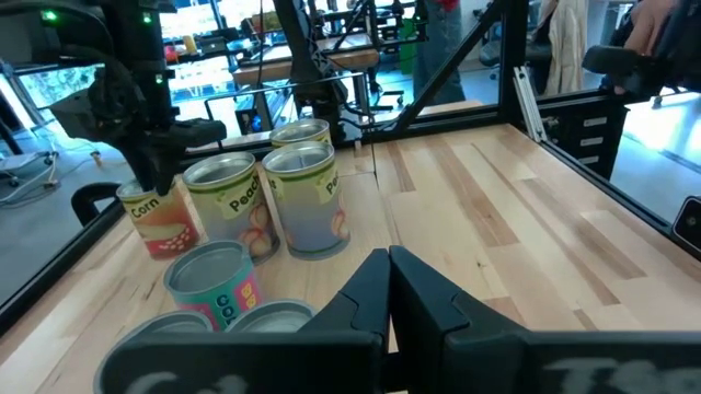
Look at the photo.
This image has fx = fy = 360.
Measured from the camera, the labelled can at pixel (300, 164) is 33 cm away.
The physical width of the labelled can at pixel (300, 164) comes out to 6 cm.
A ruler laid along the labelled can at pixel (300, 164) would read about 12 cm.
